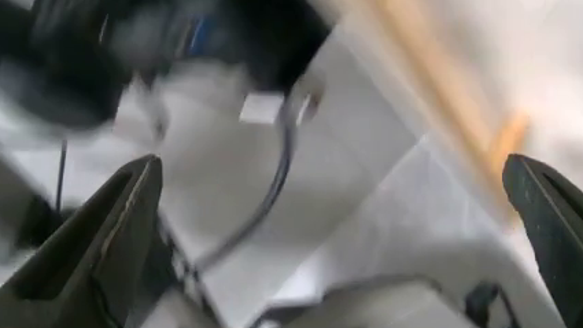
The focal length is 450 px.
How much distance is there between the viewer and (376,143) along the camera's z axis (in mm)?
874

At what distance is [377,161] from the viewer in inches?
35.35

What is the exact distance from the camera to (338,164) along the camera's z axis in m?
0.863

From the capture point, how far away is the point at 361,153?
871 millimetres

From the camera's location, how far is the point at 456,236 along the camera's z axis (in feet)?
2.607

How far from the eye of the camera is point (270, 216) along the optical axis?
0.874m
